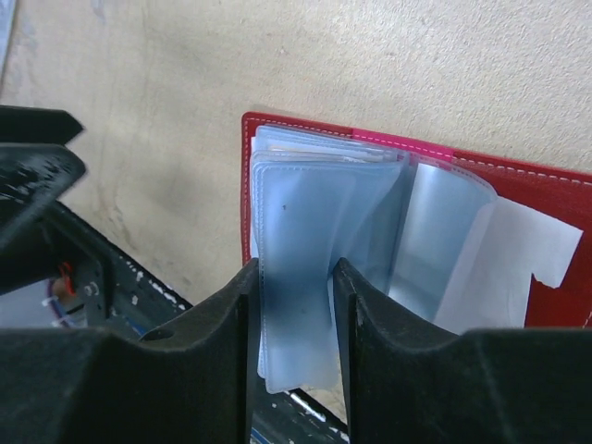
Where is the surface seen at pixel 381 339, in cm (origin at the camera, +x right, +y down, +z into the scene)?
(1.5, 2.1, 6.9)

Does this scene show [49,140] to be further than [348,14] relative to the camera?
Yes

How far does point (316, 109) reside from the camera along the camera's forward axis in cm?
16.1

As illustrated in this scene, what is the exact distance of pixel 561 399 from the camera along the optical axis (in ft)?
0.100

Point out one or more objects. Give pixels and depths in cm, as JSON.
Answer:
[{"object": "sleeves", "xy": [296, 222], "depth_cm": 12.9}, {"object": "red cover", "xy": [546, 176], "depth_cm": 11.9}]

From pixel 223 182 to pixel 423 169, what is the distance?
0.116 m

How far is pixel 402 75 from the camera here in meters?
0.136

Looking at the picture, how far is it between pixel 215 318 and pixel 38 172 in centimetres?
9.3

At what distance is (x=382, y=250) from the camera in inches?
6.07

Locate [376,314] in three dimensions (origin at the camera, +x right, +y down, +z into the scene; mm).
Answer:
(18, 21, 88)

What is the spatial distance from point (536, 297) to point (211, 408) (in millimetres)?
121

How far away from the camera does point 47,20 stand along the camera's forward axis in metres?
0.264

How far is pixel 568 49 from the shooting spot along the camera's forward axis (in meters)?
0.107

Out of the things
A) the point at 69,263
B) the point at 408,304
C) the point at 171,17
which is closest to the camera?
the point at 408,304

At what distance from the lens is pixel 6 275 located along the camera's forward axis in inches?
12.45

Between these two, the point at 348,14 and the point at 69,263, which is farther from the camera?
the point at 69,263

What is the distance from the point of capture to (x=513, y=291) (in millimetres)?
135

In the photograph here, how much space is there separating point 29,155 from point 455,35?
15.1 cm
